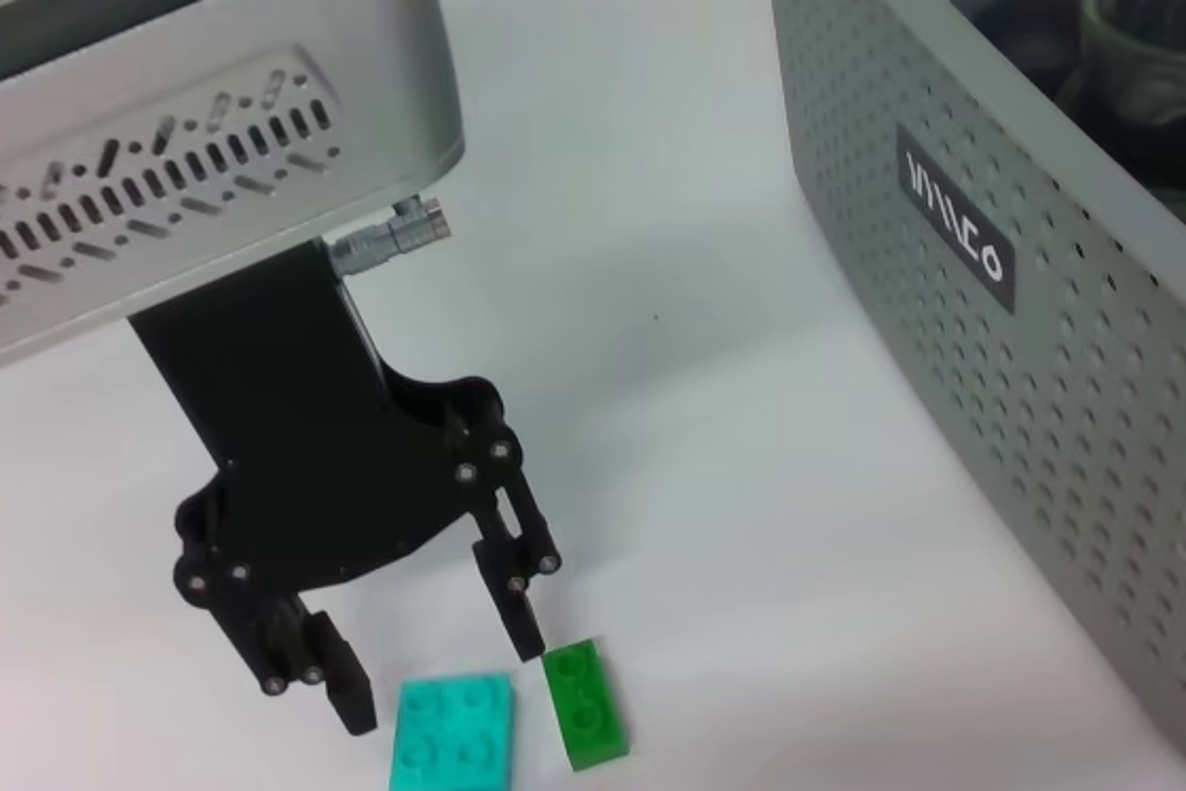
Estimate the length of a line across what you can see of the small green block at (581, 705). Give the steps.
True size ≈ 1.6 cm
Opposite edges: (556, 714), (612, 695)
Size in pixels = √((612 - 556)² + (714 - 695)²) = 59 px
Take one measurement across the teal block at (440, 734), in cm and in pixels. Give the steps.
True size ≈ 3.2 cm
Opposite edges: (396, 734), (512, 734)
Size in pixels = 512 - 396 = 116 px
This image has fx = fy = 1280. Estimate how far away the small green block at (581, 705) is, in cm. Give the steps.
Distance = focal length · true size / size in pixels = 1280 · 1.6 / 59 = 34.7 cm
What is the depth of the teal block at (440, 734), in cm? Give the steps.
Distance = focal length · true size / size in pixels = 1280 · 3.2 / 116 = 35.3 cm
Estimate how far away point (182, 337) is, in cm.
25.3
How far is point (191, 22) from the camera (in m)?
0.19
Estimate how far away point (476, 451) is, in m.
0.29
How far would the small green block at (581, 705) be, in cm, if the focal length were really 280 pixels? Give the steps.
Distance = focal length · true size / size in pixels = 280 · 1.6 / 59 = 7.6 cm
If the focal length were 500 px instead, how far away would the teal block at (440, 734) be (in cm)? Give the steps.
Distance = focal length · true size / size in pixels = 500 · 3.2 / 116 = 13.8 cm
